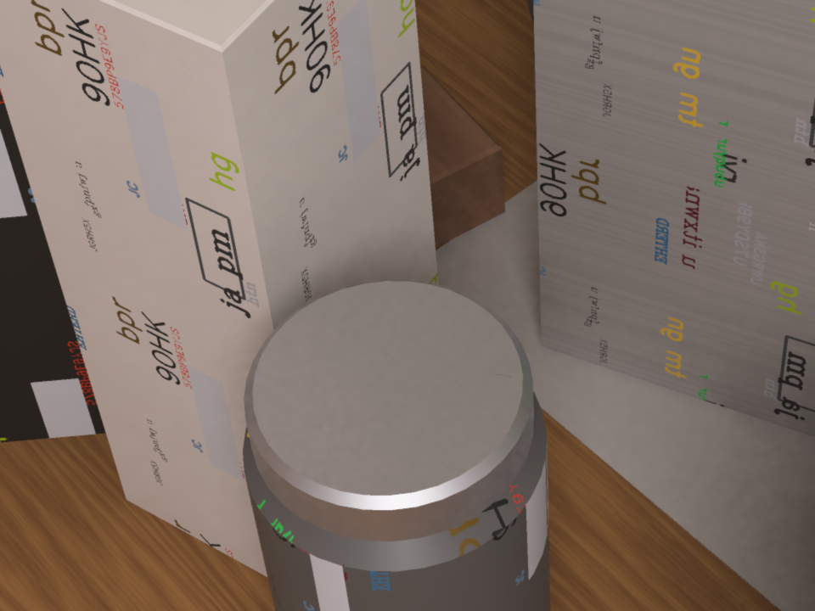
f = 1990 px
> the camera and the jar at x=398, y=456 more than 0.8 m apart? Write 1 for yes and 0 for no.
0
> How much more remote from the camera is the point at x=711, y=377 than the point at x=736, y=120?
0.080 m
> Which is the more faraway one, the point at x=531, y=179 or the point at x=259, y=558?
The point at x=531, y=179
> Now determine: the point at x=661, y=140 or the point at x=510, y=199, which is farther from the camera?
The point at x=510, y=199
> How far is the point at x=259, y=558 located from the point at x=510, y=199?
0.157 m
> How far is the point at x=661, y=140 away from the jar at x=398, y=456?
0.153 m
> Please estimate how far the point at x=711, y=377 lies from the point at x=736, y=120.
0.104 m
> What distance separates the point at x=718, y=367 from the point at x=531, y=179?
0.109 m
